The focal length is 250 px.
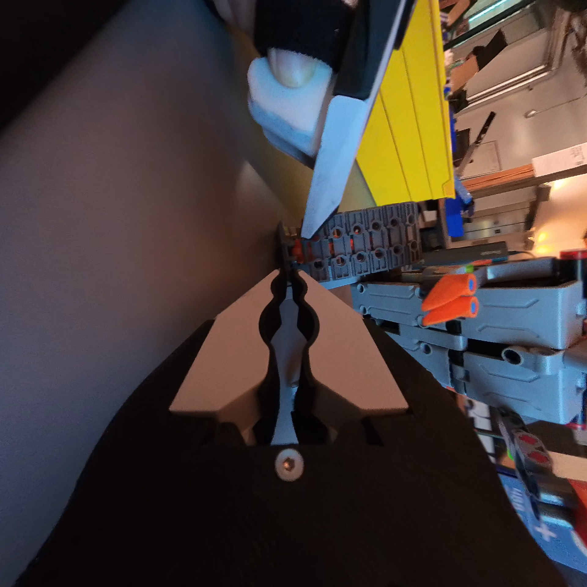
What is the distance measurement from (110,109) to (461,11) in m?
4.777

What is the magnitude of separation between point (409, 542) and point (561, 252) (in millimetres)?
127

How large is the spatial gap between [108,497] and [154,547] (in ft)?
0.054

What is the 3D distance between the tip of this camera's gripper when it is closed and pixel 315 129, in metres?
0.075

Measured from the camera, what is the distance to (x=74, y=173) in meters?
0.084

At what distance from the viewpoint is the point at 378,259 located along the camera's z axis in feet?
0.490

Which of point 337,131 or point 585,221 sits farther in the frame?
point 585,221

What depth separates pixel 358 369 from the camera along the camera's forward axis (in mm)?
75

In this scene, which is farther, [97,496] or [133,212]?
[133,212]

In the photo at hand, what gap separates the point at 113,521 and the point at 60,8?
0.132 m

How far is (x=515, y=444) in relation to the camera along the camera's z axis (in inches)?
3.80

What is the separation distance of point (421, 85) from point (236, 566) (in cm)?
32.9

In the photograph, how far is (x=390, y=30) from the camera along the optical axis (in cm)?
8.7

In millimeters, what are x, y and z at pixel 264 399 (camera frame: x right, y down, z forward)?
(-8, 31, 72)

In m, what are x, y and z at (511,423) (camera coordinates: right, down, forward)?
(0.096, 0.057, 0.108)

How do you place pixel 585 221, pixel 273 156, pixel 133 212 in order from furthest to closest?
pixel 585 221 → pixel 273 156 → pixel 133 212

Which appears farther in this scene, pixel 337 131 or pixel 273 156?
pixel 273 156

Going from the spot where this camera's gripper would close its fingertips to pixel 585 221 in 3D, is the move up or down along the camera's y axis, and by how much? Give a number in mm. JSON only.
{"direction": "up", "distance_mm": 1345}

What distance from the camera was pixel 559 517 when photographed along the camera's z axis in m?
0.074

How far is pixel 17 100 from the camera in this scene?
0.229 feet

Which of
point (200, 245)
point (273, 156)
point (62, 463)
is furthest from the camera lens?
point (273, 156)

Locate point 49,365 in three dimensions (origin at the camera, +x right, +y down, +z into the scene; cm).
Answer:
(-7.6, 2.2, 7.6)

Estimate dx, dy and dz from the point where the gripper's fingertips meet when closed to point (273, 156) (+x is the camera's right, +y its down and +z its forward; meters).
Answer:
(-0.013, -0.085, 0.024)

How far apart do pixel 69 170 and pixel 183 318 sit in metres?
0.066

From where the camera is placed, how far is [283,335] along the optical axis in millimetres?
172

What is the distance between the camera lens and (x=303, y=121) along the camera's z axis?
113mm

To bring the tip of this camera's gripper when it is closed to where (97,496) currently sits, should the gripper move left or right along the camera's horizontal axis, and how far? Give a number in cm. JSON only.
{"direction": "left", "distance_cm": 3.8}
